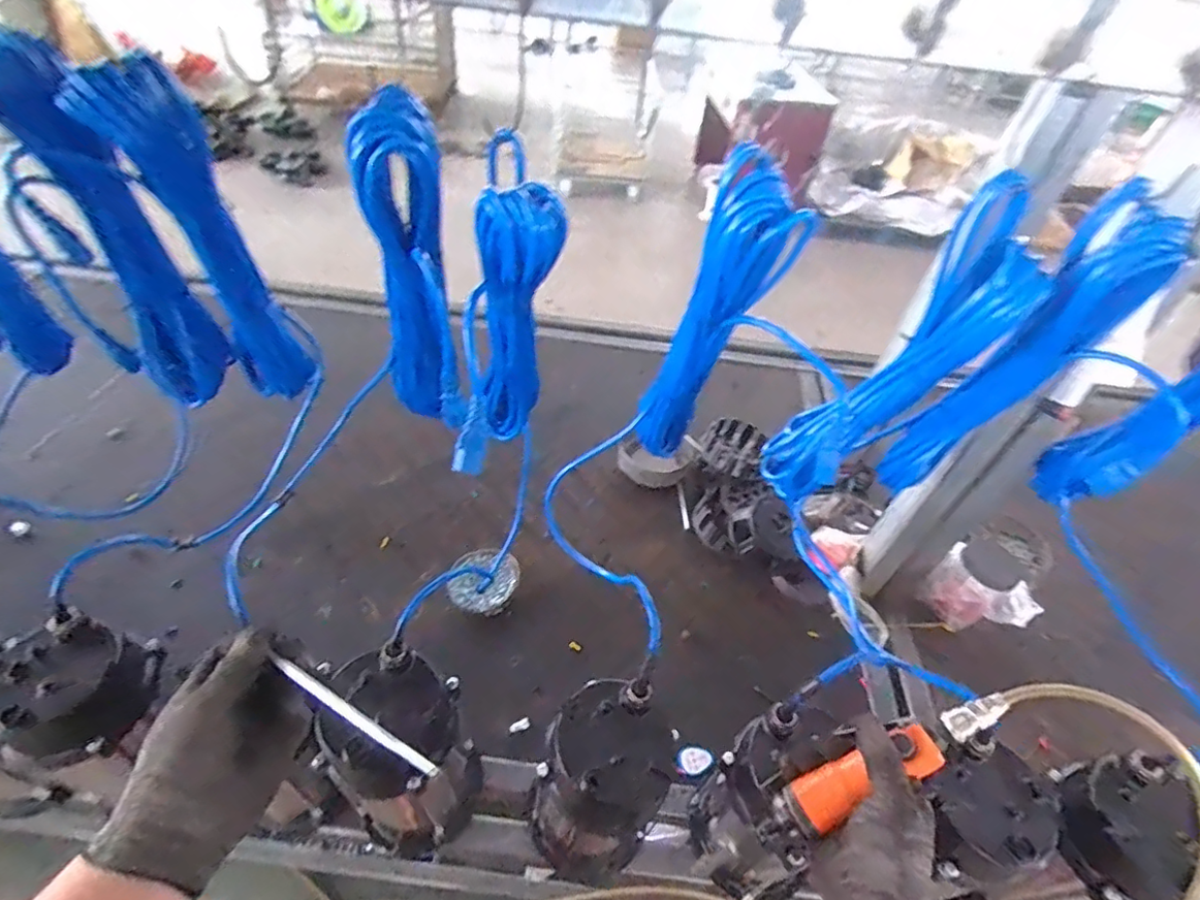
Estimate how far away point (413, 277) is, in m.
0.552
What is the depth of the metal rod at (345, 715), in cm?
38.0
